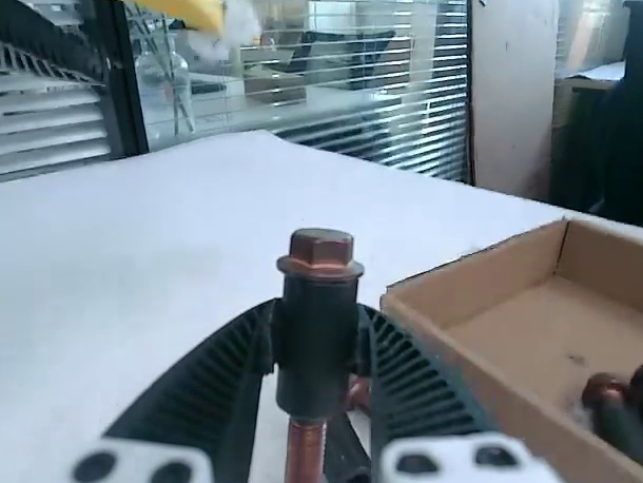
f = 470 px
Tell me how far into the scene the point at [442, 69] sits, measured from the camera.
45.5 inches
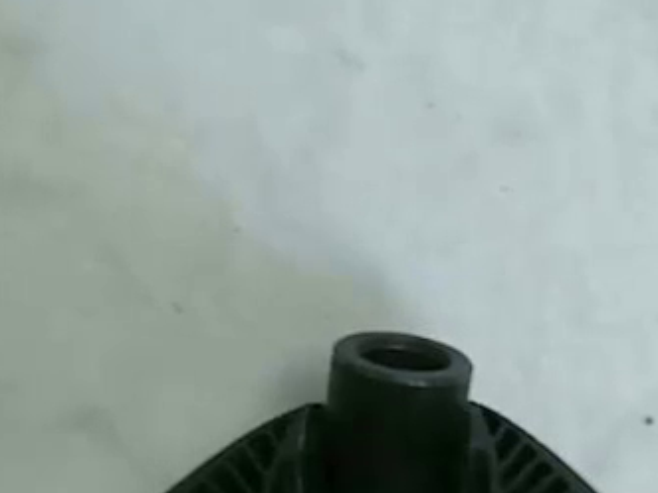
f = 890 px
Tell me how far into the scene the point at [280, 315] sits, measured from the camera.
5.3 inches
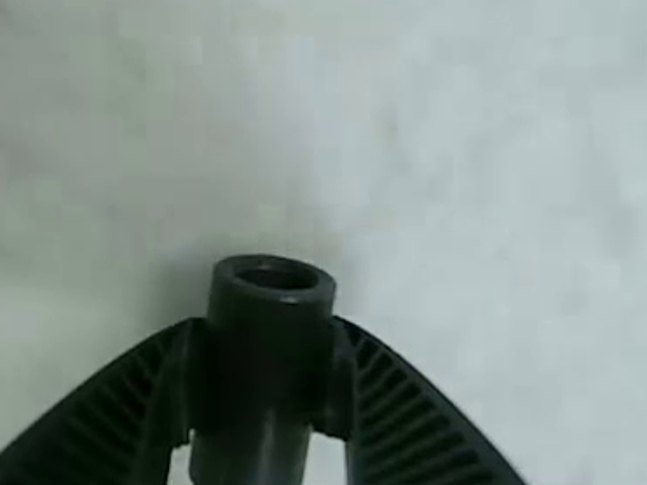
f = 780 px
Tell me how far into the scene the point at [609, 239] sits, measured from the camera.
5.2 inches
